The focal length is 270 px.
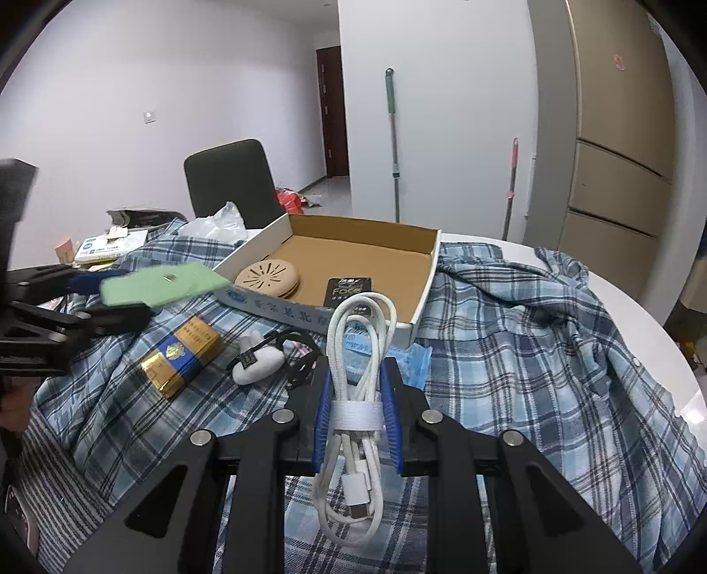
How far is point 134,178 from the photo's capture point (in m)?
1.18

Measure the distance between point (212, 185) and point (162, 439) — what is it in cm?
103.3

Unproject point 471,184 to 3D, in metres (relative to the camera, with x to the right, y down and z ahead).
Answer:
(0.591, -0.544, 1.171)

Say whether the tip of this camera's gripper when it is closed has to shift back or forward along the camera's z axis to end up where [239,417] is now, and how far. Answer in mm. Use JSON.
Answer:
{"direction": "forward", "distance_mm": 57}

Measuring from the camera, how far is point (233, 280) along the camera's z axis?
32.8 cm

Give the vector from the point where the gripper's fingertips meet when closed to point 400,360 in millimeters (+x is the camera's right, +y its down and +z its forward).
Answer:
(35, 12, 66)

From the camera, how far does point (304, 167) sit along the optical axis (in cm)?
334.9

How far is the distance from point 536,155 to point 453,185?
47.5cm

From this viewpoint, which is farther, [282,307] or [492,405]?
[282,307]

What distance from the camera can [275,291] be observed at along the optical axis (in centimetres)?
29.5

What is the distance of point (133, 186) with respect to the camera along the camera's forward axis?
47.21 inches

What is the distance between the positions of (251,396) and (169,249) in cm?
27.5

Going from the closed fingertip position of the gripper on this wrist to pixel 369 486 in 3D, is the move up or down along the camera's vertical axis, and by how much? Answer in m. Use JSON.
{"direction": "down", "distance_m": 0.042}

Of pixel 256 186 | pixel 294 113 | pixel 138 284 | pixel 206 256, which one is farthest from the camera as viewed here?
pixel 294 113

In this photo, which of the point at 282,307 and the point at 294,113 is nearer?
the point at 282,307

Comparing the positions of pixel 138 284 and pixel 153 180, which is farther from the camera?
pixel 153 180

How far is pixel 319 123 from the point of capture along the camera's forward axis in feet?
11.39

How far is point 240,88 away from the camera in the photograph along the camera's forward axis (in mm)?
1825

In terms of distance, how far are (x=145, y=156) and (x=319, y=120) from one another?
2.92 metres

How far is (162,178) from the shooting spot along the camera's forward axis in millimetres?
1413

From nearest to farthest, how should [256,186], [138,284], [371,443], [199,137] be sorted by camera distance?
[371,443], [138,284], [256,186], [199,137]

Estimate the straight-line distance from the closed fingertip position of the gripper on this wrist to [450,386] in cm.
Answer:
11.7

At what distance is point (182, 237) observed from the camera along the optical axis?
1.172ft

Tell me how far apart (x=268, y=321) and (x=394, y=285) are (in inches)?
5.89

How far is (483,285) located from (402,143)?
1133 millimetres

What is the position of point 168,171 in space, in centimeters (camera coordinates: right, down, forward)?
(-129.3, -86.9, 144.2)

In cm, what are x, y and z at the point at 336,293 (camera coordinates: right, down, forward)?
(-1.5, -0.1, 27.7)
